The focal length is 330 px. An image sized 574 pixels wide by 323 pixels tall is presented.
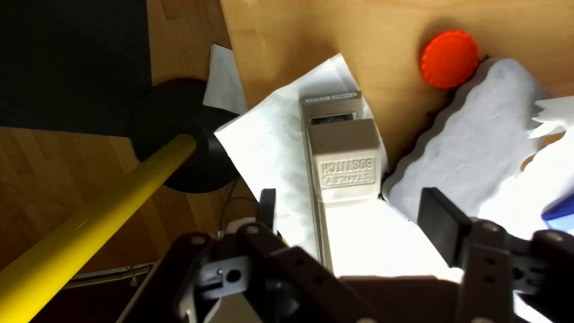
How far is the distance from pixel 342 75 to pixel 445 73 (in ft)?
0.189

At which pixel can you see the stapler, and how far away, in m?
[345,166], 0.154 m

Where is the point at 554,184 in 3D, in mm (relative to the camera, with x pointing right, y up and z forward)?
(171, -13, 212)

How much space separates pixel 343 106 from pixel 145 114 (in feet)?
2.827

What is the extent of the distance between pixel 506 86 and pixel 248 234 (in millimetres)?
159

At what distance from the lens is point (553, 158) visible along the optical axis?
0.624ft

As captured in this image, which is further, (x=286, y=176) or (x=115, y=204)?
(x=115, y=204)

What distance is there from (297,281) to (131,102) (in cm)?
101.0

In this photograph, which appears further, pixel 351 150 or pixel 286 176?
pixel 286 176

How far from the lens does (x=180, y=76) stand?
3.042 feet

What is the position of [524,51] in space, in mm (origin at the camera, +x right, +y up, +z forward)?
(135, 64, 188)

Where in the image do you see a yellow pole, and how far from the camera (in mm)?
[99,224], 504 mm

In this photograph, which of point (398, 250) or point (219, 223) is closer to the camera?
point (398, 250)

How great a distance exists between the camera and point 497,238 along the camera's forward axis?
4.41 inches

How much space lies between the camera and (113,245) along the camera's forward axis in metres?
1.153

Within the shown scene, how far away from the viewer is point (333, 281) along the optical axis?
3.39 inches

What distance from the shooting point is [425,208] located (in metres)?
0.157

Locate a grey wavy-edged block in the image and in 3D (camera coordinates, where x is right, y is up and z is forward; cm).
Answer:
(467, 134), at (9.9, 1.6, 18.3)

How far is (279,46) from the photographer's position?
19.1 cm

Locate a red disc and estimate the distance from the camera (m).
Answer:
[450, 59], 0.185 m

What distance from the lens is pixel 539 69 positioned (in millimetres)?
191
